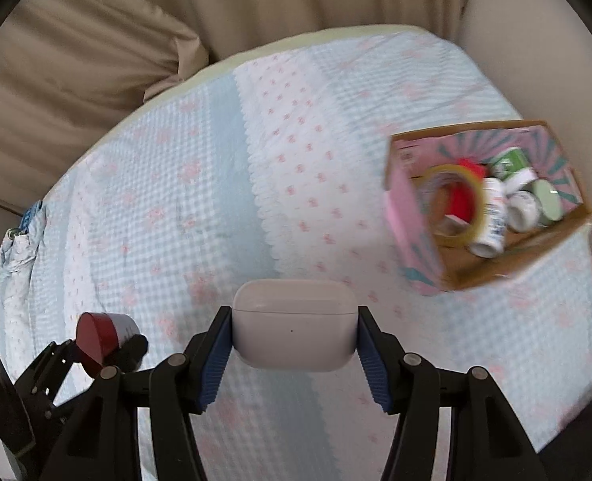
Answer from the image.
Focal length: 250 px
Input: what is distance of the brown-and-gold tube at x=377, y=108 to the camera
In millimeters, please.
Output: Not in frame.
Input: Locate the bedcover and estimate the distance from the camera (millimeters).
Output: x=212, y=201, 363 mm
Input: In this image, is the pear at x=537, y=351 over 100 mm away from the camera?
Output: Not in frame.
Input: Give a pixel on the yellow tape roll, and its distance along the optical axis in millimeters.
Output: x=451, y=201, 261 mm
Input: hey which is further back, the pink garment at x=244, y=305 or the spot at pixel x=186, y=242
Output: No pink garment in this image.
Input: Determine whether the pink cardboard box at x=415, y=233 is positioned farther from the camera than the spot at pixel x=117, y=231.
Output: No.
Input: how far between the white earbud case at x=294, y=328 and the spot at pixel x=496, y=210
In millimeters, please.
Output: 294 mm.
